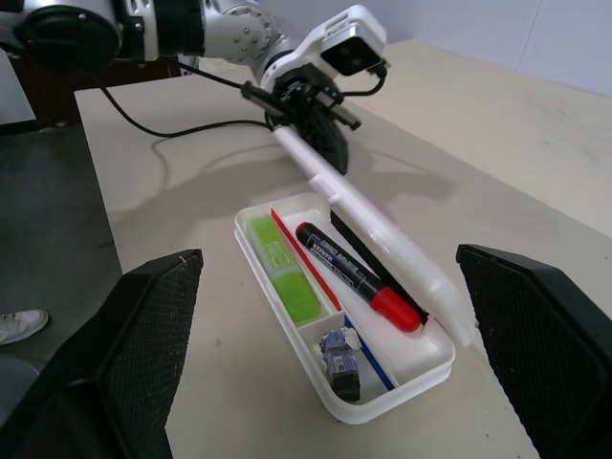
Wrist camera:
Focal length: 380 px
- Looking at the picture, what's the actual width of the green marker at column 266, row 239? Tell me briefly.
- Around 2.3 cm across.
